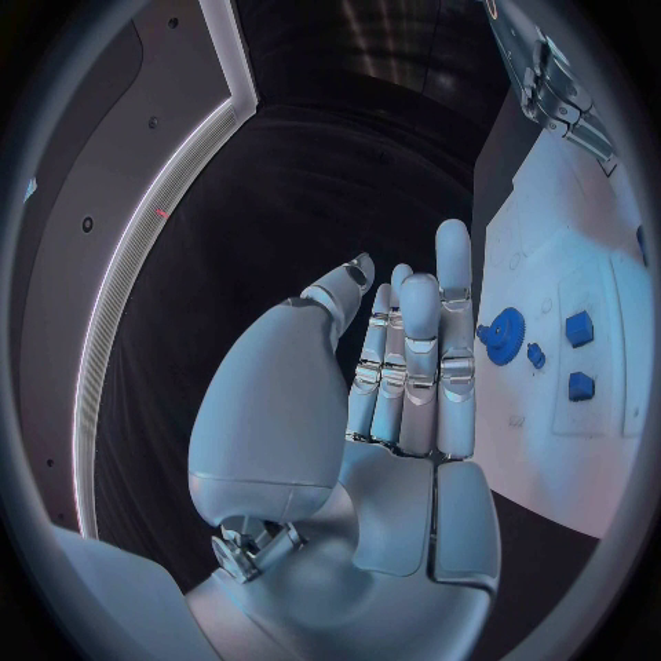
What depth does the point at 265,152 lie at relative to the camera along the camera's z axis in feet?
2.029

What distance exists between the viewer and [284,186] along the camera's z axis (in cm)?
57.7

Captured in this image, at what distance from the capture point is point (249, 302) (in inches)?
21.36

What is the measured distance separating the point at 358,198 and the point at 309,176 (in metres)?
0.192

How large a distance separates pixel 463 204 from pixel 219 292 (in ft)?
3.096

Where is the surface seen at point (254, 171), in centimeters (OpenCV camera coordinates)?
(-31.2, -50.4, 60.1)

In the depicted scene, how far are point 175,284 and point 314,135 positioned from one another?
734 millimetres

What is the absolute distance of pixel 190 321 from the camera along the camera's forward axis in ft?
1.755

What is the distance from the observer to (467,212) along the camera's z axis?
594mm

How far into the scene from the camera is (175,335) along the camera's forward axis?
0.549 meters

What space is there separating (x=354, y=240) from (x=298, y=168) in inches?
12.97

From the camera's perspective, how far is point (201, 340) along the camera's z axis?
52.4 cm

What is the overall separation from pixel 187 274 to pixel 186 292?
0.055 m

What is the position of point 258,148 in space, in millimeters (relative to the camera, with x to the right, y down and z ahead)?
(-324, -633, 627)

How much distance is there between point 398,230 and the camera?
1.874ft

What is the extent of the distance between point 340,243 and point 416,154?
1.654 ft

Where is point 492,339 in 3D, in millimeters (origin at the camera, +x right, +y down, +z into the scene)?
(209, 8, 197)

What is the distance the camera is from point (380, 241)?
1.805 ft
